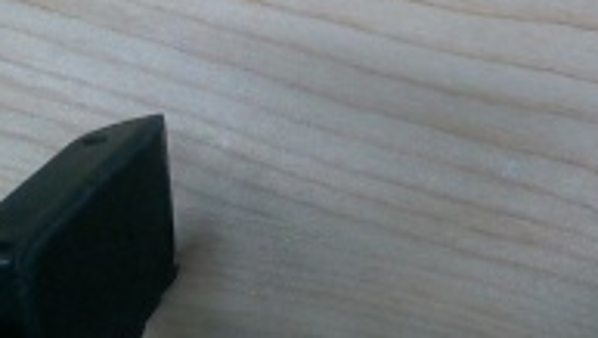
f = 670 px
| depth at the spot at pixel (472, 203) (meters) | 0.103 |
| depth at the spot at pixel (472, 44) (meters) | 0.115 |
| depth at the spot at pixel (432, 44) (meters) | 0.116 |
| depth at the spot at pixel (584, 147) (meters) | 0.105 |
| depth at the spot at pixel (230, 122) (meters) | 0.113 |
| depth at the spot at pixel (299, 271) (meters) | 0.101 |
